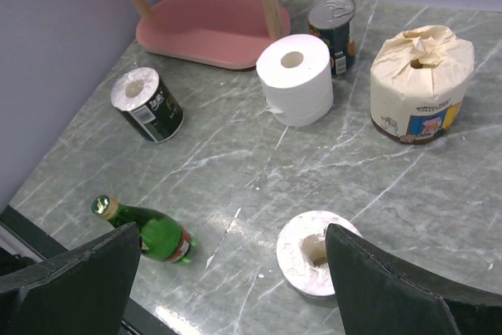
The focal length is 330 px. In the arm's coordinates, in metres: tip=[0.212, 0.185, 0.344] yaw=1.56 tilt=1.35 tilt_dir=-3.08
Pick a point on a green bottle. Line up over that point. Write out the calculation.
Green bottle: pixel (167, 242)
Going straight down, the gripper lands at: (320, 313)
Gap right in the image ≈ -0.198 m
Gap up in the image ≈ 0.093 m
Image right, in the arm's axes = (cos(yaw), sin(yaw)) = (cos(1.56), sin(1.56)) = (0.011, 1.000)
Image up, in the arm's axes = (-sin(yaw), cos(yaw)) = (-1.000, 0.011)
Move = gap right × image right + gap up × image up = -0.198 × (0.011, 1.000) + 0.093 × (-1.000, 0.011) = (-0.095, -0.197) m
Target = tip + move = (0.212, 0.185) + (-0.095, -0.197) = (0.117, -0.012) m
Distance to move = √((-0.095)² + (-0.197)²) = 0.219 m
Lined up before moving (within 0.02 m)? 0.219 ≥ 0.02, so no
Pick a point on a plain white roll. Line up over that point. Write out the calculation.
Plain white roll: pixel (292, 66)
Going straight down, the gripper lands at: (320, 313)
Gap right in the image ≈ 0.003 m
Gap up in the image ≈ 0.350 m
Image right, in the arm's axes = (cos(yaw), sin(yaw)) = (cos(1.56), sin(1.56)) = (0.011, 1.000)
Image up, in the arm's axes = (-sin(yaw), cos(yaw)) = (-1.000, 0.011)
Move = gap right × image right + gap up × image up = 0.003 × (0.011, 1.000) + 0.350 × (-1.000, 0.011) = (-0.350, 0.007) m
Target = tip + move = (0.212, 0.185) + (-0.350, 0.007) = (-0.138, 0.192) m
Distance to move = √((-0.350)² + 0.007²) = 0.350 m
Lined up before moving (within 0.02 m)? 0.350 ≥ 0.02, so no
